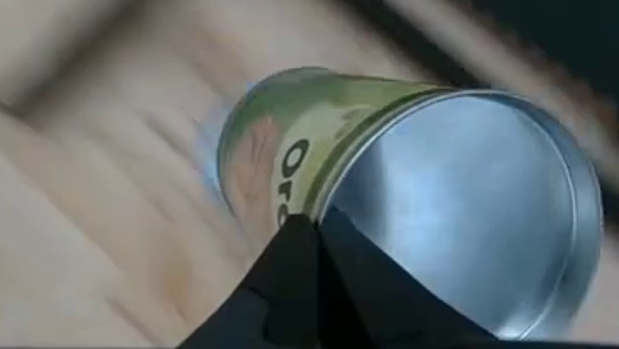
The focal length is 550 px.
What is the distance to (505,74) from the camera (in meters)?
0.41

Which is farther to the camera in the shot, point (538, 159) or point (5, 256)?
point (5, 256)

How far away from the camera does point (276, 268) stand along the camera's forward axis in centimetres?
8.0

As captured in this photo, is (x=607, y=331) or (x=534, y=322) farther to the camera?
(x=607, y=331)

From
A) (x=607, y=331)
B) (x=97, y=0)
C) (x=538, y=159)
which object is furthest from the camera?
(x=607, y=331)

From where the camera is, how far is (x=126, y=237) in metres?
0.36

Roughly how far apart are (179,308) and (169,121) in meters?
0.13

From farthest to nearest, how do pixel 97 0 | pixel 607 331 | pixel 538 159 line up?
pixel 607 331 → pixel 97 0 → pixel 538 159

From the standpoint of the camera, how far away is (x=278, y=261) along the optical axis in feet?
0.27

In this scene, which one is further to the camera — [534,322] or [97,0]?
[97,0]

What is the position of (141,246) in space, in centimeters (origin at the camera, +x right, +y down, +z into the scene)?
(-11.1, 4.7, 35.9)

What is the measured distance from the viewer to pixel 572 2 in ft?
1.39

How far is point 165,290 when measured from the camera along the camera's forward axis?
355mm

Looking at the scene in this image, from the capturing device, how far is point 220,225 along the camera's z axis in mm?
366

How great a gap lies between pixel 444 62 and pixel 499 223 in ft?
0.92

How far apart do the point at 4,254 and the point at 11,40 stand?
0.463ft

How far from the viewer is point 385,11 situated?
0.40 metres

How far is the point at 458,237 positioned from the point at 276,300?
0.08 metres

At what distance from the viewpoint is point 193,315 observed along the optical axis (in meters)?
0.35

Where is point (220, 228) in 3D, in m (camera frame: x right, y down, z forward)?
(-0.060, 0.036, 0.365)

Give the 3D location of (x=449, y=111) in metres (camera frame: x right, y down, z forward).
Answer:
(0.032, -0.015, 0.134)

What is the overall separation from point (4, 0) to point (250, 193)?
0.29m

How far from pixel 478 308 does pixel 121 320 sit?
269 millimetres
